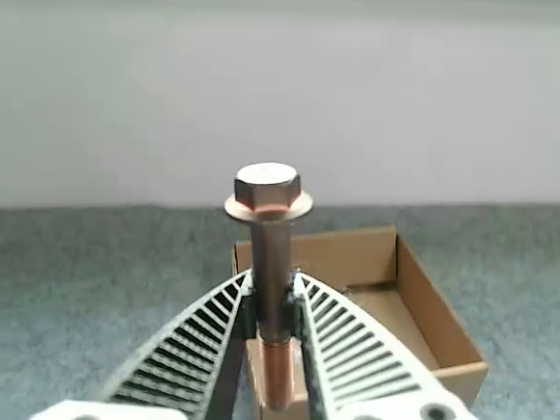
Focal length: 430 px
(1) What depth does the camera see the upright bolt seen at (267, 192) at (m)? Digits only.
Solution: 0.100
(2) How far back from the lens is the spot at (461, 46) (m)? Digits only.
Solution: 0.437
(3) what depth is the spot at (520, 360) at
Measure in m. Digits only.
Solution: 0.348
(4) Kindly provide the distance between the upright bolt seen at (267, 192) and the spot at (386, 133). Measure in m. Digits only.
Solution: 0.411
